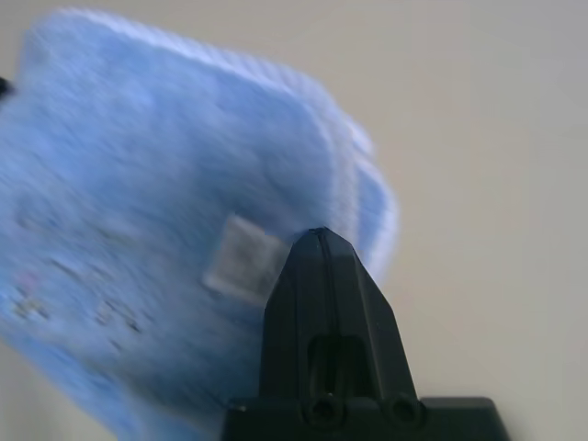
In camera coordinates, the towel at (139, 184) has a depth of 14 cm.
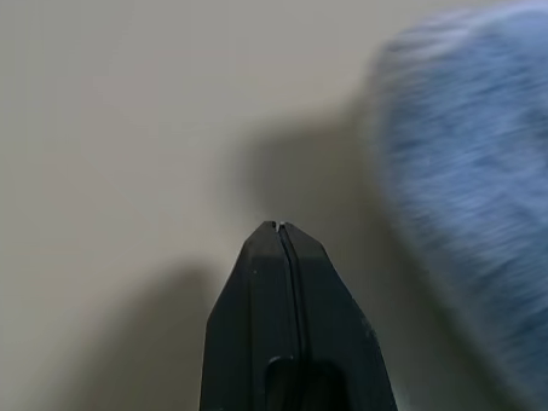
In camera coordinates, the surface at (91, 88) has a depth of 17 cm.
